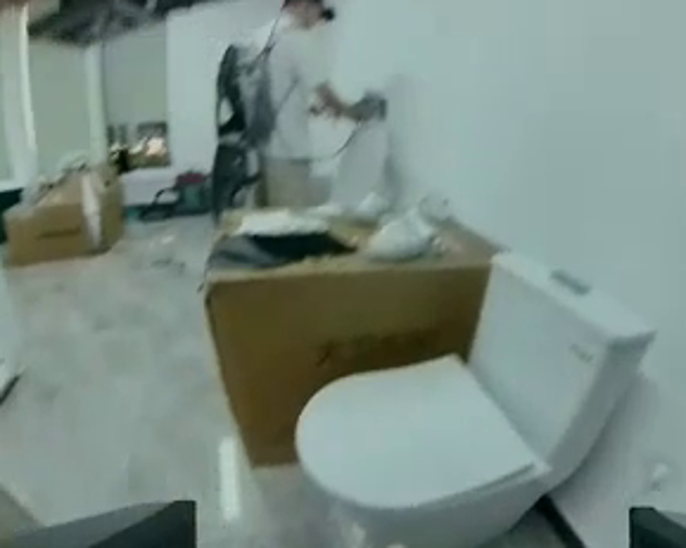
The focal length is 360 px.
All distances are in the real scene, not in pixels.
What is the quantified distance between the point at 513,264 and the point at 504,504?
508 mm

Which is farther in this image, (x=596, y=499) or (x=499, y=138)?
(x=499, y=138)

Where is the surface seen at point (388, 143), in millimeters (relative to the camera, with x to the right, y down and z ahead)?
(211, -648, 1752)

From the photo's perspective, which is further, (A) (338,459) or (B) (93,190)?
(B) (93,190)

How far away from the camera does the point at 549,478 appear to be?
58.7 centimetres

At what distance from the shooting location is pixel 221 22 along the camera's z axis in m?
2.891

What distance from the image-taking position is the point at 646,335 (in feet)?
1.567

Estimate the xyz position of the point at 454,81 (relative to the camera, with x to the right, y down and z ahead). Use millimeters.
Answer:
(370, -688, 1179)

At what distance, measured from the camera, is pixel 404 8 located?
149.2 centimetres

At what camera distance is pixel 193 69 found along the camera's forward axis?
3.013 m

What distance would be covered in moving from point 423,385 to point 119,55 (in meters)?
3.847

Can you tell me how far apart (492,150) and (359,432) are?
88.5 centimetres

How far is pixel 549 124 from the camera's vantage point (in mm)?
793

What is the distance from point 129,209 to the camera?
10.591 feet

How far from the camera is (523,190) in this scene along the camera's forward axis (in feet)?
2.968

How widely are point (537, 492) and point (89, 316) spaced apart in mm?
2015

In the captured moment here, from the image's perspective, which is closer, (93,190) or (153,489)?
(153,489)
